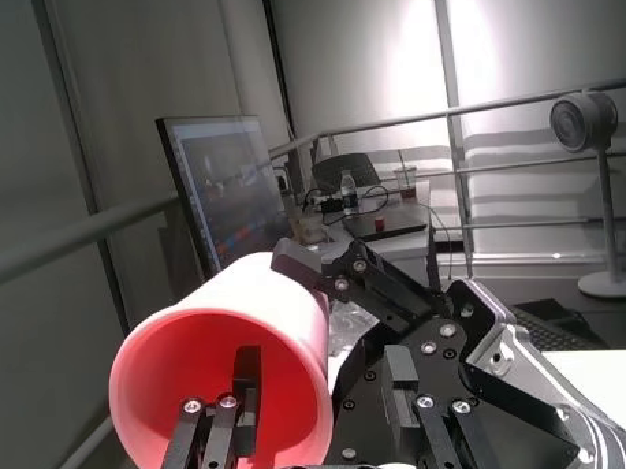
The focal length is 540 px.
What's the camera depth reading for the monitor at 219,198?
I'd say 109 cm.
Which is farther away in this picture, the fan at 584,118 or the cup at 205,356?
The fan lies farther out.
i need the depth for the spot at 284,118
It's roughly 314 cm from the lens.
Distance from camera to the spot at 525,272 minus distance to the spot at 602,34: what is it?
Around 49 cm, I think.
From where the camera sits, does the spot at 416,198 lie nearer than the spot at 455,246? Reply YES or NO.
YES
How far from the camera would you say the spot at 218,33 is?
Somewhere near 225 cm.
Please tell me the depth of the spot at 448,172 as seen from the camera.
The spot at 448,172 sits about 295 cm away.
